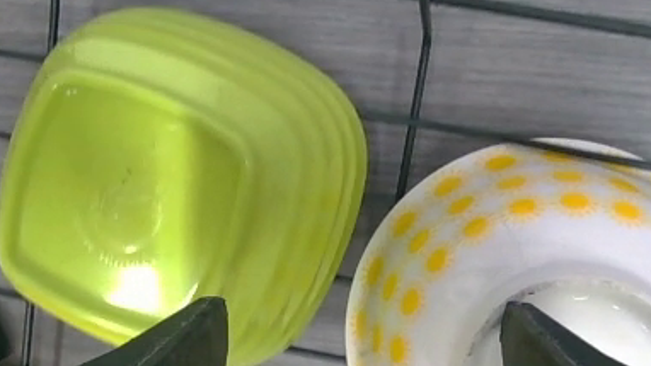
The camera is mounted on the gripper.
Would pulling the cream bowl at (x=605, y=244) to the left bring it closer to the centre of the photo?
yes
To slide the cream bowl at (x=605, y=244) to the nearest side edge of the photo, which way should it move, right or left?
right
